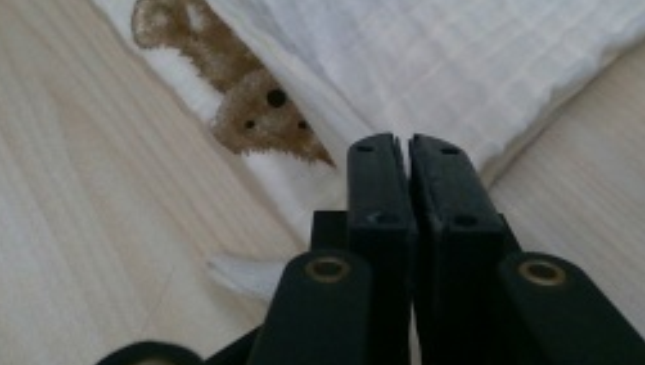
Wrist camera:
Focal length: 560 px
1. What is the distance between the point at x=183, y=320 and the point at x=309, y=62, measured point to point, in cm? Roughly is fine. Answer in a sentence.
A string stretched from the point at x=183, y=320 to the point at x=309, y=62 would measure 7 centimetres.
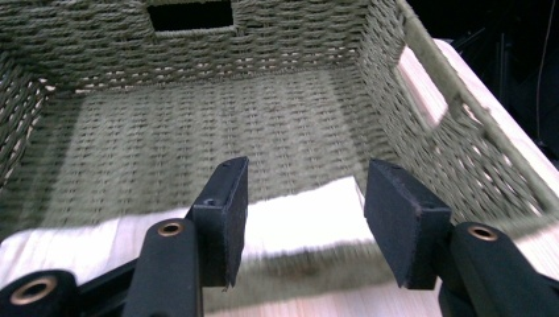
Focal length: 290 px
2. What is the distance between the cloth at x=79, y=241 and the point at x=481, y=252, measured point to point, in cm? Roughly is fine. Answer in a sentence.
A string stretched from the cloth at x=79, y=241 to the point at x=481, y=252 would measure 28 centimetres.
